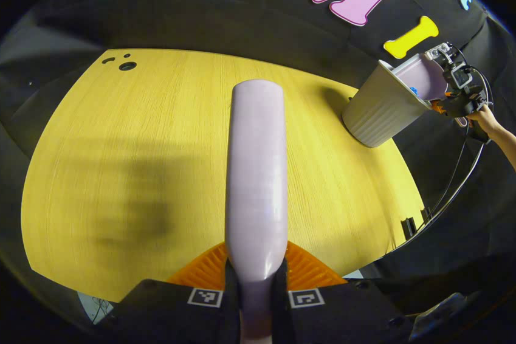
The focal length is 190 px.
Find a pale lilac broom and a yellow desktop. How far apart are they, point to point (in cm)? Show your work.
Pale lilac broom: at (256, 174), depth ≈ 11.2 cm
Yellow desktop: at (120, 174), depth ≈ 26.5 cm
Offset in the image plane ≈ 22.2 cm
Depth offset = 26.5 − 11.2 = 15.3 cm
Distance = √(offset in the image plane² + depth offset²) = √(22.2² + 15.3²) = 27.0 cm
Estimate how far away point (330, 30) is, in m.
0.456
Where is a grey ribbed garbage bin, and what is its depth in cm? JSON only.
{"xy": [381, 107], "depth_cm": 42.6}
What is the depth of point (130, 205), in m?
0.246
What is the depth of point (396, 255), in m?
0.748
